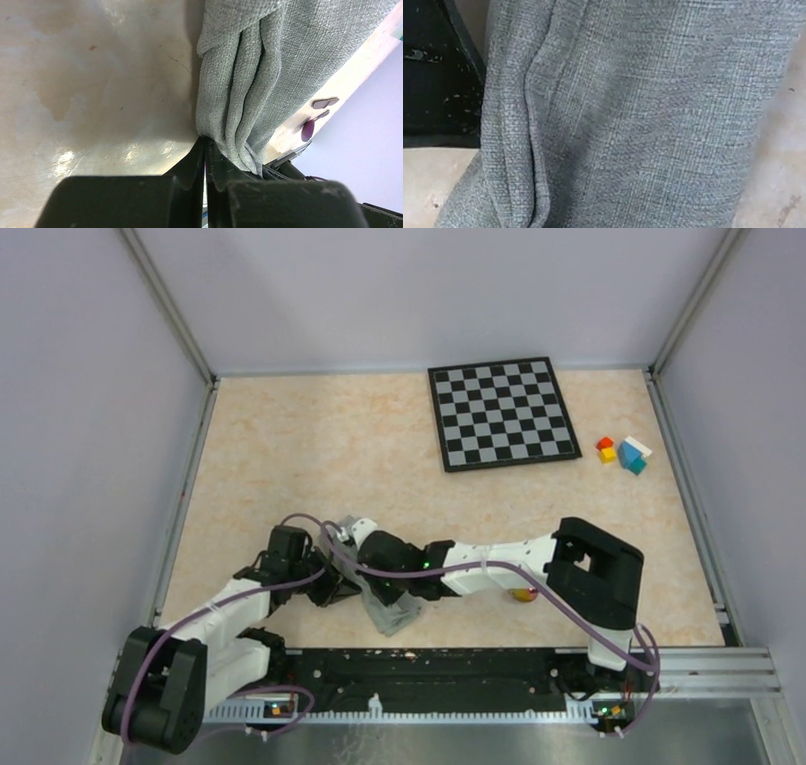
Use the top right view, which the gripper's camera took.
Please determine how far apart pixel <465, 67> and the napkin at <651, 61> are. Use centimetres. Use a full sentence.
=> The napkin at <651, 61> lies at a distance from pixel <465, 67> of about 5.1 cm.
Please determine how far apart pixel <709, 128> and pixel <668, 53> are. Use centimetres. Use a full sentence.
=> Pixel <668, 53> lies at a distance from pixel <709, 128> of about 2.3 cm.
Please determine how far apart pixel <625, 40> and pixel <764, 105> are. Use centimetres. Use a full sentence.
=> Pixel <764, 105> lies at a distance from pixel <625, 40> of about 4.2 cm.
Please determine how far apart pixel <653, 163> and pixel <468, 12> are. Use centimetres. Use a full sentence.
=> Pixel <468, 12> lies at a distance from pixel <653, 163> of about 7.5 cm.
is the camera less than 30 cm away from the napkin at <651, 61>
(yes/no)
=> yes
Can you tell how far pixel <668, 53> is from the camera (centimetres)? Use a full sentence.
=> As far as I can tell, pixel <668, 53> is 14.0 cm from the camera.
